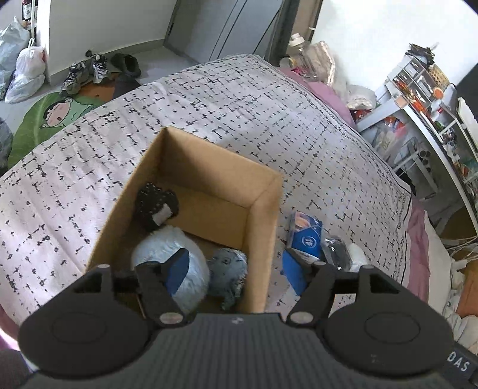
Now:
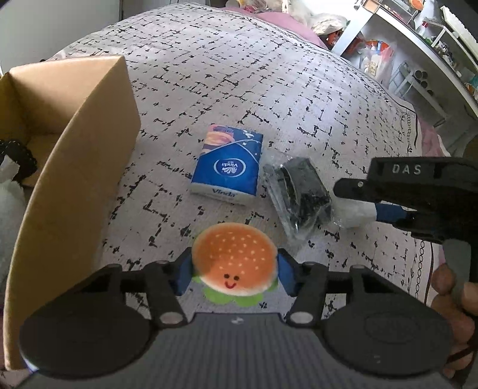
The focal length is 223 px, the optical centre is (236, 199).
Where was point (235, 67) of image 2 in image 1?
[299, 152]
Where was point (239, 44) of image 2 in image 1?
[299, 124]
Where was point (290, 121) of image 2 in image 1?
[331, 209]
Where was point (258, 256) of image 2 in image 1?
hidden
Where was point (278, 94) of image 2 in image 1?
[327, 186]
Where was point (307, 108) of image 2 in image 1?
[341, 199]
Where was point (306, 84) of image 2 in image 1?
[341, 175]
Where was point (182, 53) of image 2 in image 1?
[264, 129]
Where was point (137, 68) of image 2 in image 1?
[237, 139]
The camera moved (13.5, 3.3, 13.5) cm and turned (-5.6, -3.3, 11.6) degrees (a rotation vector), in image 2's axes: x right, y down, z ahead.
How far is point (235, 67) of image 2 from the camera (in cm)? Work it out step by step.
Match in image 1: (299, 152)
Lens distortion: too large to triangulate
Estimated depth ≈ 29.4 cm
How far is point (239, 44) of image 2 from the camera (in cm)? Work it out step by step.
Match in image 1: (299, 124)
Lens distortion: too large to triangulate
Estimated depth ≈ 34.7 cm
